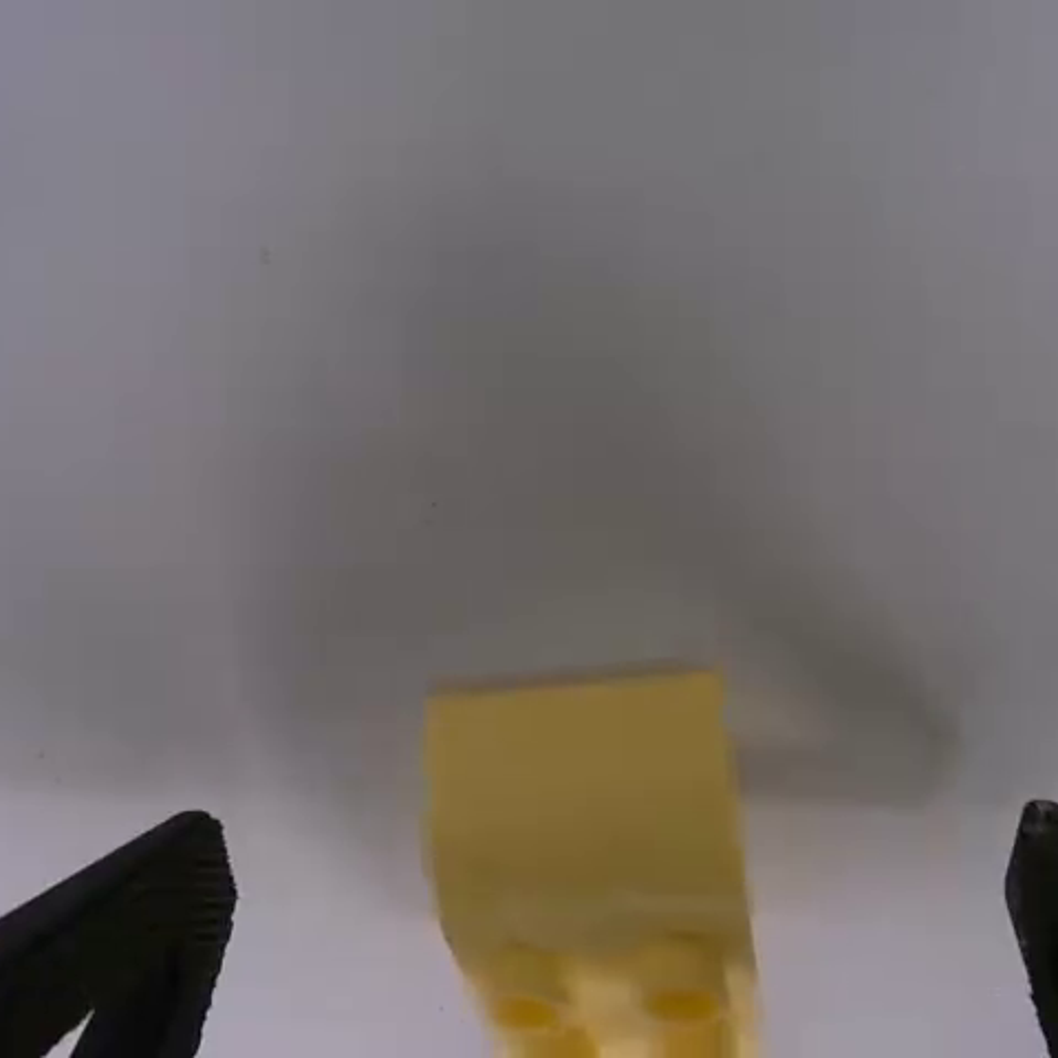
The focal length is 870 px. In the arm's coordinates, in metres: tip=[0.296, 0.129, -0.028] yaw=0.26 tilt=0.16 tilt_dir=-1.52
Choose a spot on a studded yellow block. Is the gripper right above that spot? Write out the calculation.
Studded yellow block: at (591, 816)
Where the gripper would land: (617, 856)
Gap right in the picture ~ -0.002 m
Gap up in the picture ~ 0.011 m
Picture right, in the arm's axes = (cos(yaw), sin(yaw)) = (cos(0.26), sin(0.26)) = (0.966, 0.257)
Picture up, in the arm's axes = (-sin(yaw), cos(yaw)) = (-0.257, 0.966)
Move = gap right * picture right + gap up * picture up = -0.002 * (0.966, 0.257) + 0.011 * (-0.257, 0.966) = (-0.005, 0.010) m
Goal = tip + move = (0.296, 0.129) + (-0.005, 0.010) = (0.291, 0.139) m
Distance to move = sqrt((-0.005)**2 + 0.010**2) = 0.011 m
Lined up (within 0.02 m)? 0.011 < 0.02, so yes
